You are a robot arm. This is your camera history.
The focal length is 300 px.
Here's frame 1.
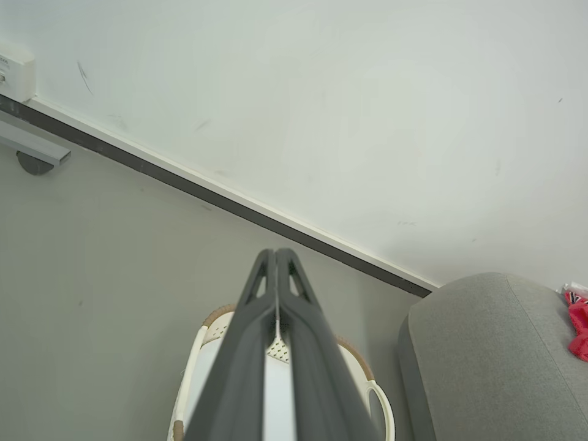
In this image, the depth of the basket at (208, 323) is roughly 40.2 cm.
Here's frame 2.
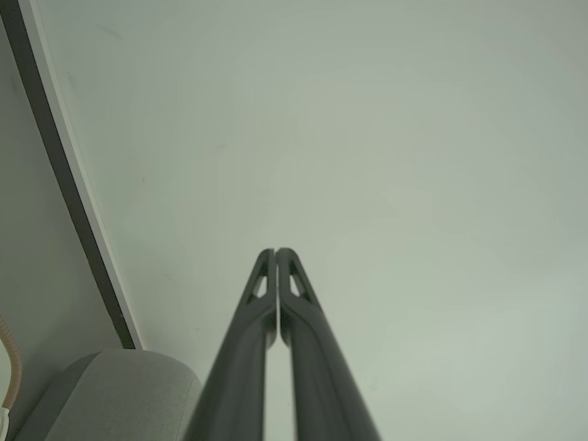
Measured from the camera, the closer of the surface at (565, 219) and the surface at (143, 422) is the surface at (143, 422).
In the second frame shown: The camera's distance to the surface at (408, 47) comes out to 55.5 cm.
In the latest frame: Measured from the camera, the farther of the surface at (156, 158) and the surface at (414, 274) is the surface at (414, 274).
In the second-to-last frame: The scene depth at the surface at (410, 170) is 72.8 cm.
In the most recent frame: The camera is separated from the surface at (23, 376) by 53.0 cm.
